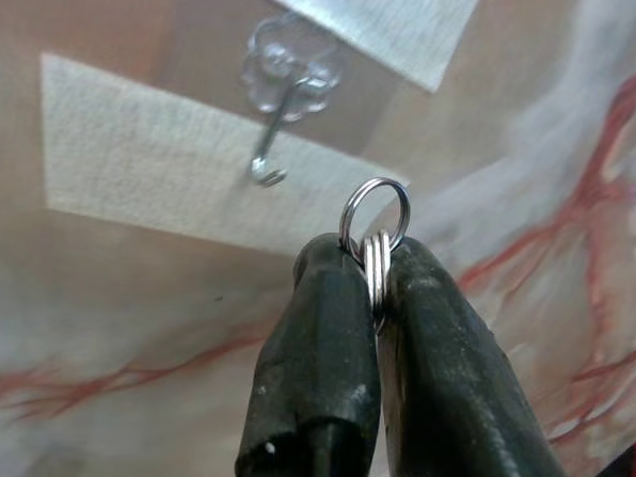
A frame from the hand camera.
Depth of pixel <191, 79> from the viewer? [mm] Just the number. 94
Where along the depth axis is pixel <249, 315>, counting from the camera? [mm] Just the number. 140
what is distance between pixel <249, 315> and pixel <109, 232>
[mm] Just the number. 51
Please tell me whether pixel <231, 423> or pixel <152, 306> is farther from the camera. pixel <231, 423>
